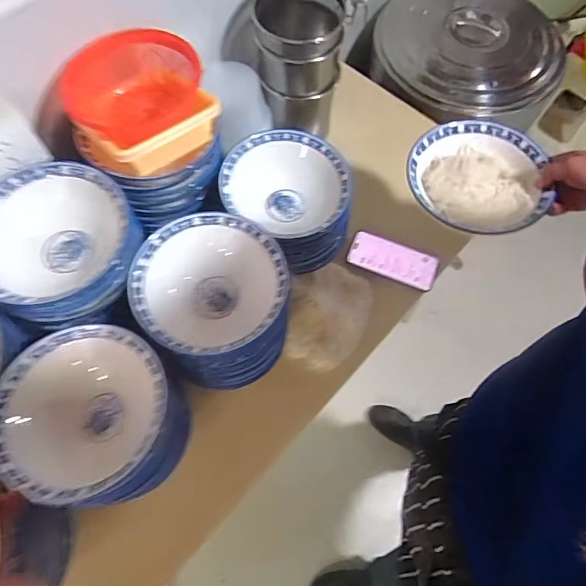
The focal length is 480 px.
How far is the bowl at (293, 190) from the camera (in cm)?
75.8
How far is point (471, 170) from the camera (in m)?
0.667
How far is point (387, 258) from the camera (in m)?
0.897
